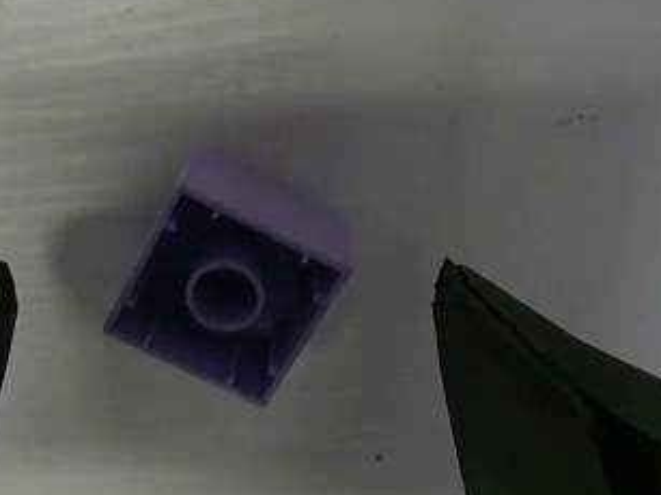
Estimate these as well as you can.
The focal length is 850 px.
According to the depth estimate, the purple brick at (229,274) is 5.7 inches from the camera.
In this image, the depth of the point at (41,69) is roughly 5.8 inches.
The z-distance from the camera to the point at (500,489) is 4.5 inches.
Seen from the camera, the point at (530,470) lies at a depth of 4.0 inches.
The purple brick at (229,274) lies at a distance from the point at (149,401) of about 1.9 inches.
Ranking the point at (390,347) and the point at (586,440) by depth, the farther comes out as the point at (390,347).
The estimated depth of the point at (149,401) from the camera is 7.0 inches.
